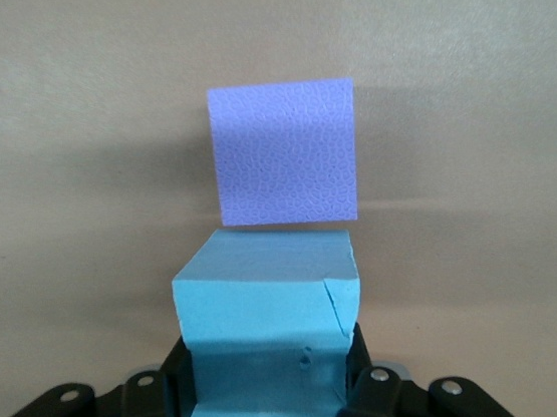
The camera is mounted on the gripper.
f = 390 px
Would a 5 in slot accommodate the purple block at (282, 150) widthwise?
Yes.
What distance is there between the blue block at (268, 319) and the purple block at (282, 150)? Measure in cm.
6.7 cm.
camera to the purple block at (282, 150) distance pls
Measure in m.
0.157 m.
